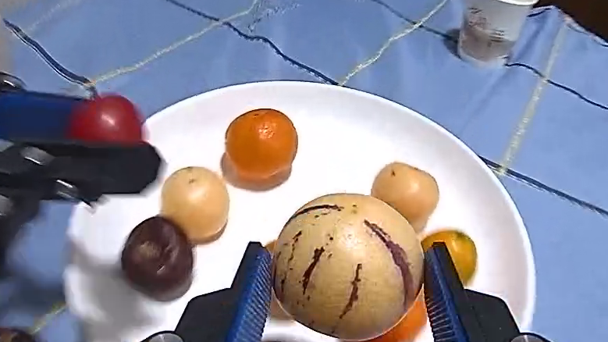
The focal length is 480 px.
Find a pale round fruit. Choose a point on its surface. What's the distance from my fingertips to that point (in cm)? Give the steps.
Where the fingertips would meet: at (352, 267), depth ~ 12.9 cm
Pale round fruit: at (347, 265), depth ~ 10.9 cm
Ahead = object depth - fingertip depth = 10.9 - 12.9 = -2.0 cm
Right of the fingertips ~ -0.1 cm
Down from the fingertips ~ -0.6 cm
Straight-line distance = sqrt(ahead**2 + right**2 + down**2) = sqrt((-2.0)**2 + (-0.1)**2 + (-0.6)**2) = 2.1 cm
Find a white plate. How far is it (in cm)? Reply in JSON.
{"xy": [352, 132], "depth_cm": 34.0}
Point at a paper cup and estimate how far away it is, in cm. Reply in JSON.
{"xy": [499, 1], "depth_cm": 42.1}
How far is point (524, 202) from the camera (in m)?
0.336
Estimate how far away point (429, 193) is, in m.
0.274
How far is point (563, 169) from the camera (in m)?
0.371
